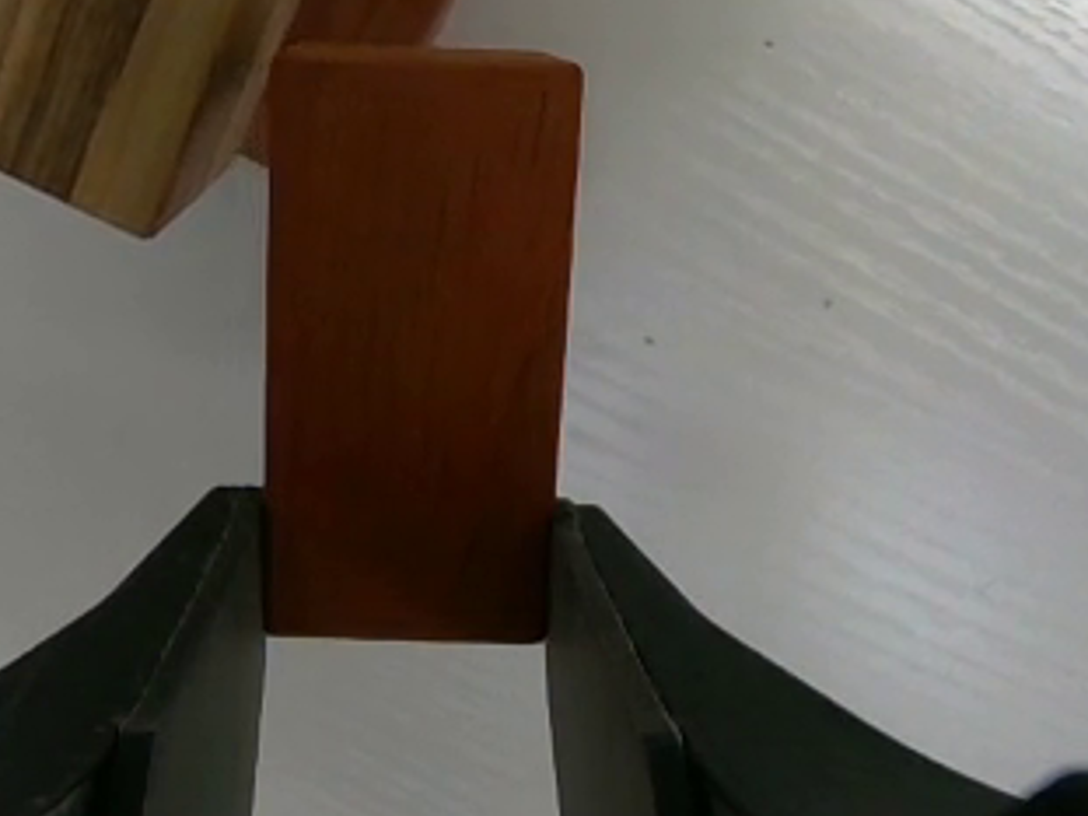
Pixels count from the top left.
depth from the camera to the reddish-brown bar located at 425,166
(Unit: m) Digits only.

0.129

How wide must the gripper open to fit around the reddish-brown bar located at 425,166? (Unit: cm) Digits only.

2.9

